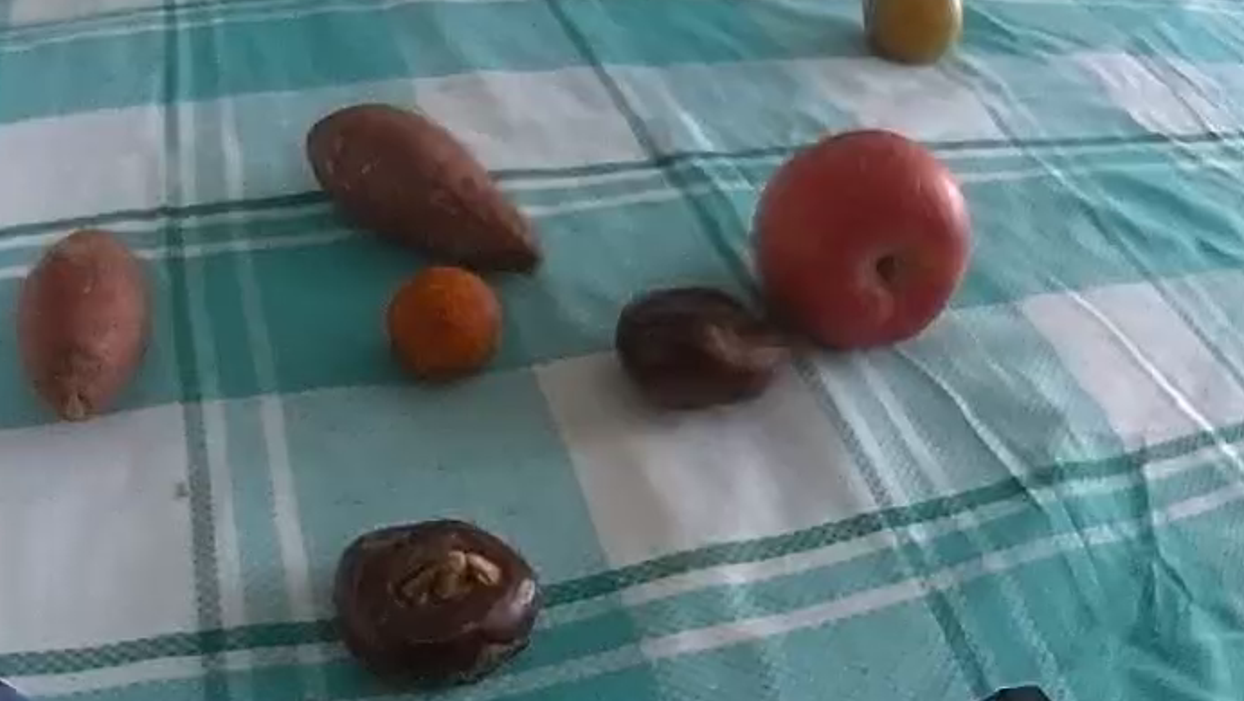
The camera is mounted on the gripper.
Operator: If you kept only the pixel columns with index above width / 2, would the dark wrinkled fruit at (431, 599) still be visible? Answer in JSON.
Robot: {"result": "no"}
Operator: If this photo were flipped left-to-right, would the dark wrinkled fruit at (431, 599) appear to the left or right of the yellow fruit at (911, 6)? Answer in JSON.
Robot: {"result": "right"}
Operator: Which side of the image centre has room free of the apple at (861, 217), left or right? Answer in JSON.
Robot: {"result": "left"}
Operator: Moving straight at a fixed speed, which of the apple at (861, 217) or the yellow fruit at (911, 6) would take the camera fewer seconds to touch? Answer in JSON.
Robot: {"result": "the apple"}
